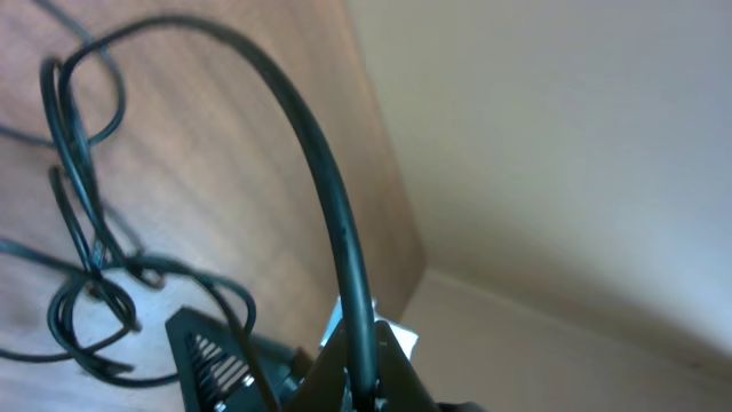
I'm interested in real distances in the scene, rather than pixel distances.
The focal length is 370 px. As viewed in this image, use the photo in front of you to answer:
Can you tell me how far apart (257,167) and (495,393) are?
75.9cm

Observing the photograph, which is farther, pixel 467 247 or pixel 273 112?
pixel 467 247

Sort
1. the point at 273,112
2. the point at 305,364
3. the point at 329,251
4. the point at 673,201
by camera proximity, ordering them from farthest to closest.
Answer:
the point at 329,251 → the point at 673,201 → the point at 273,112 → the point at 305,364

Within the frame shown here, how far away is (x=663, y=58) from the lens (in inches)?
14.56

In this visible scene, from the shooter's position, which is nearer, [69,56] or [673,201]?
[69,56]

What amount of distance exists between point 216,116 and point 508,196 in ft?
1.630

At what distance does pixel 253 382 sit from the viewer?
21.8 centimetres

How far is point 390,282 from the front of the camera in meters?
0.895

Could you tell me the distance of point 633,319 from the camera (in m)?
0.770

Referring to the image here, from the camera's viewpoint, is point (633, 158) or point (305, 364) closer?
point (305, 364)

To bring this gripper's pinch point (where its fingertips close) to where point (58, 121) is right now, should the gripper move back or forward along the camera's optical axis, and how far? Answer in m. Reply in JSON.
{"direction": "forward", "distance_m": 0.187}

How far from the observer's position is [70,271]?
31.8 cm

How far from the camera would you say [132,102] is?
0.326 meters

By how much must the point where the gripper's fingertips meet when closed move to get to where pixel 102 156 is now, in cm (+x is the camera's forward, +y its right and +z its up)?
(22.2, -22.7, 7.8)

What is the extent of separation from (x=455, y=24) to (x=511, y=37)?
7.0cm

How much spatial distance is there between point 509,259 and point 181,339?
29.09 inches

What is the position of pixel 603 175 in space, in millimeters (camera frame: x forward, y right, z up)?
(520, 334, 45)

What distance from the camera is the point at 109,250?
33.0 cm

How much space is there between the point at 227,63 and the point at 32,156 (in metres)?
0.192

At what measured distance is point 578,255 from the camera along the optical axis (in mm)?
692

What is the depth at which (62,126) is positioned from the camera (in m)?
0.285

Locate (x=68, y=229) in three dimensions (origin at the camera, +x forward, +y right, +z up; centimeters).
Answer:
(30.9, -25.1, -1.9)

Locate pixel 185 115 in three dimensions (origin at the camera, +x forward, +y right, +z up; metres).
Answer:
(0.369, -0.181, 0.092)

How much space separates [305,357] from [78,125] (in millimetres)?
258

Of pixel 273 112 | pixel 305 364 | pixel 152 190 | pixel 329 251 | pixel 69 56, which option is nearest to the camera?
pixel 305 364

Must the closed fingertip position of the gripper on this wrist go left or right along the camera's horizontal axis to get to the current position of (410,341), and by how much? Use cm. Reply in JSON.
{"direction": "right", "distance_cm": 2.8}

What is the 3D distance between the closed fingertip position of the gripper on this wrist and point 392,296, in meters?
0.854
